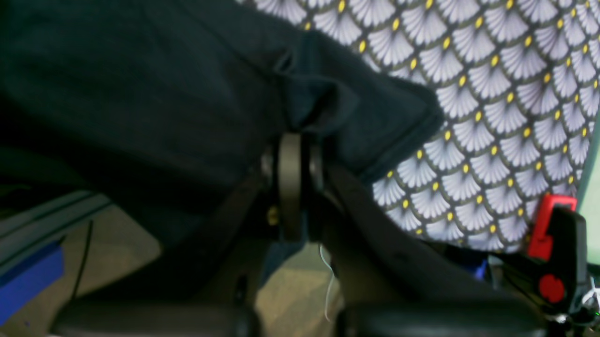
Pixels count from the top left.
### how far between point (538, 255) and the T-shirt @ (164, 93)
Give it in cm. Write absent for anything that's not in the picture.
It comes to 32.9 centimeters.

